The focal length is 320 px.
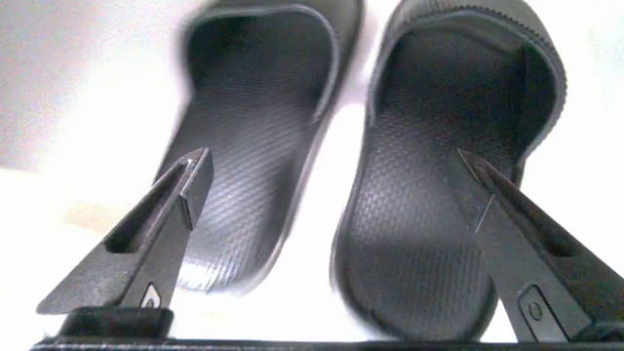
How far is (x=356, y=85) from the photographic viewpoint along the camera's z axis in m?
0.234

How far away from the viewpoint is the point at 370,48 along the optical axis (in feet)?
0.797

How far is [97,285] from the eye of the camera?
6.4 cm

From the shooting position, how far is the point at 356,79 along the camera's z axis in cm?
23.5

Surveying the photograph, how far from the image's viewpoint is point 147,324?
0.190 feet

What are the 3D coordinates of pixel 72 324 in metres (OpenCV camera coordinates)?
(-0.043, 0.027, 0.057)

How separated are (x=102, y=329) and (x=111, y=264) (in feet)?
0.050

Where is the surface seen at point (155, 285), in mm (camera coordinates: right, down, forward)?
(-37, 27, 77)

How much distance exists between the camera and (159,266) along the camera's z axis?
0.257ft

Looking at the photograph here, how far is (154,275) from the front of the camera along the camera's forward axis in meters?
0.076

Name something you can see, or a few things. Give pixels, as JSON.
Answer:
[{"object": "black slippers", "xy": [439, 166]}]

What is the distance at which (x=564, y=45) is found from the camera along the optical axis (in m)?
0.231
